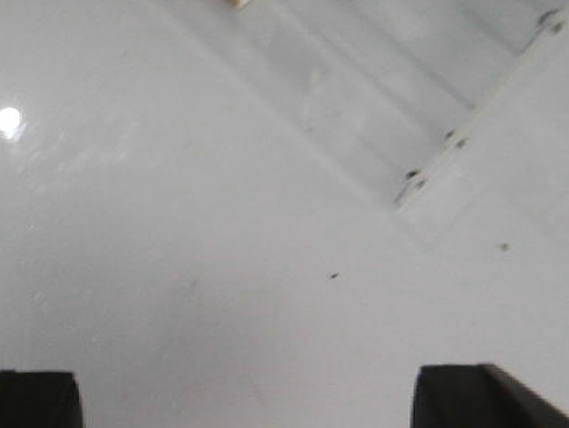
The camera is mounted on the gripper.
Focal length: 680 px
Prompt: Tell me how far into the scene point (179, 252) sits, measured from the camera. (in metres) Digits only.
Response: 0.340

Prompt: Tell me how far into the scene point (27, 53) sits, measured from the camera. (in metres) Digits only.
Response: 0.373

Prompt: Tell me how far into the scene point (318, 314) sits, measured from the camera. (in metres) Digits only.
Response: 0.336

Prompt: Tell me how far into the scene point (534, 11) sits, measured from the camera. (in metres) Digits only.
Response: 0.415

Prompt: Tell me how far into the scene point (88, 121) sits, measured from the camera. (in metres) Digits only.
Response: 0.361

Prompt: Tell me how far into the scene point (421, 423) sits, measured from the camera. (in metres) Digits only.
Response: 0.107

